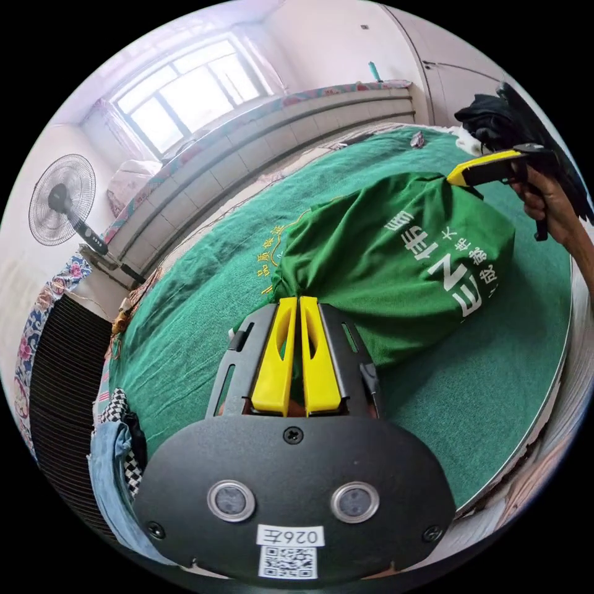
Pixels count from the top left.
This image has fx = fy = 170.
Locate a green bed cover and estimate the distance from the camera (cm).
column 204, row 291, 38.9 cm
Taking 50 cm as the threshold, is pixel column 167, row 237 beyond it from the camera?
yes
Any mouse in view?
no
Range to pixel column 371, row 159?
Close to 40.7 cm.
